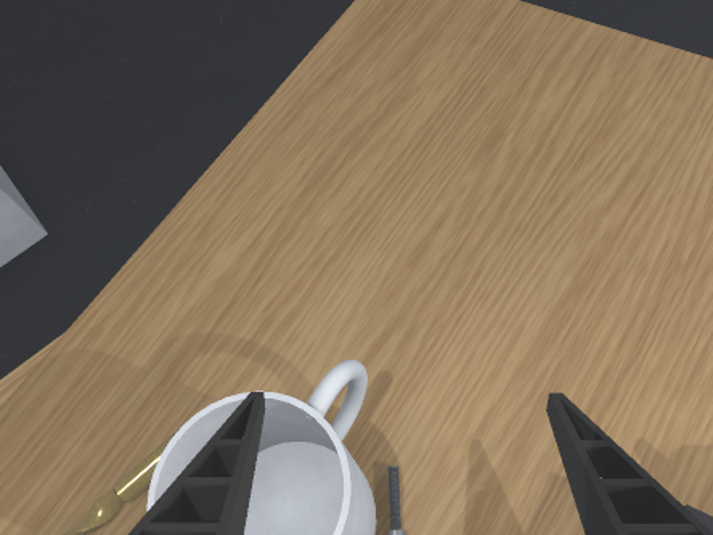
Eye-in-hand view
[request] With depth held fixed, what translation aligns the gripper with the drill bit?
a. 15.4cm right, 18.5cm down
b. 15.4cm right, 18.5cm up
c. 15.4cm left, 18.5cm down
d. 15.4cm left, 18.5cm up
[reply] c
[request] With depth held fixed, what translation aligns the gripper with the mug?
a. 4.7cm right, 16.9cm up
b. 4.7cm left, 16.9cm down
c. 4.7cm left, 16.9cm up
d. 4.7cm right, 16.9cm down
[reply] b
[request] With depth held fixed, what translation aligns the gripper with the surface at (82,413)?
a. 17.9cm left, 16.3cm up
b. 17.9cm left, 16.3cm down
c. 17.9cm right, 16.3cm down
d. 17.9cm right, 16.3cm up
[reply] b
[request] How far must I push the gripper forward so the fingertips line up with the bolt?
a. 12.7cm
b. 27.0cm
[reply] a
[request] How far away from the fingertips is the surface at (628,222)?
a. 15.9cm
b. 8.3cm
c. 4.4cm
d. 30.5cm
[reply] d
